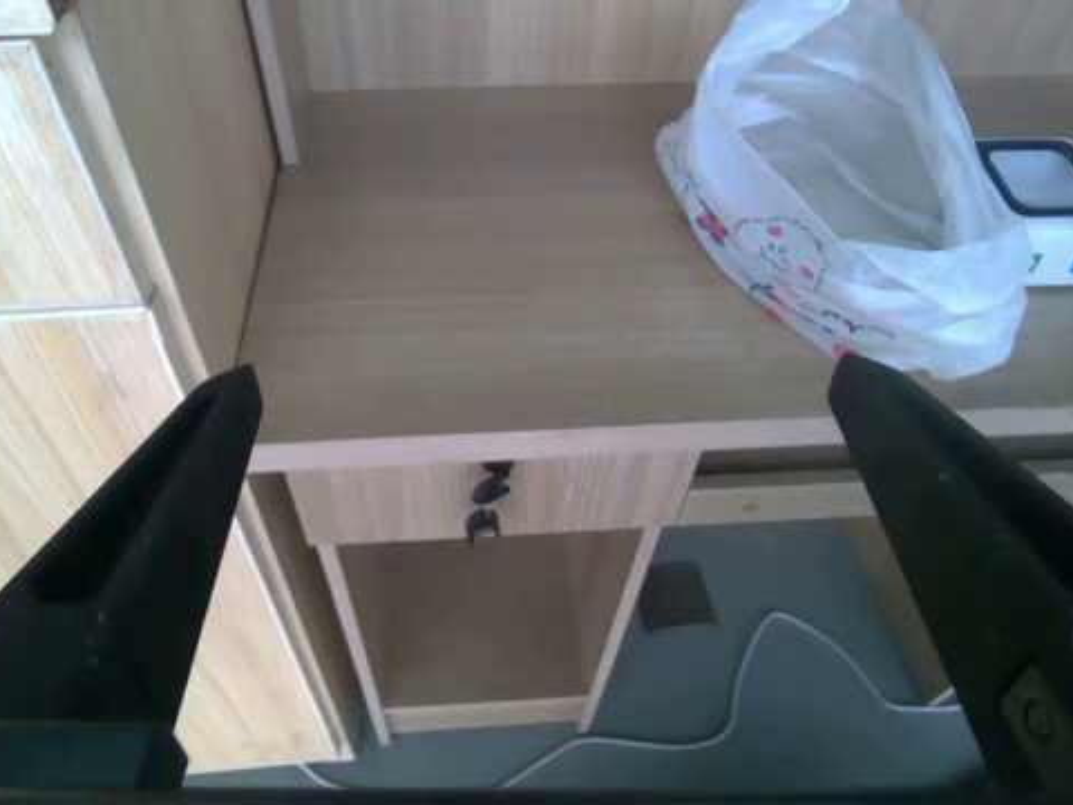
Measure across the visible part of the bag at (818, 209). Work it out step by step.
True span ≈ 21.3 cm
Edges: (717, 260), (969, 134)
Span in the image = √((969 - 717)² + (260 - 134)²) = 282 px
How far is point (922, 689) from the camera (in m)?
1.058
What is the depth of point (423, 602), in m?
1.017
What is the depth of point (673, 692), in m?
1.066
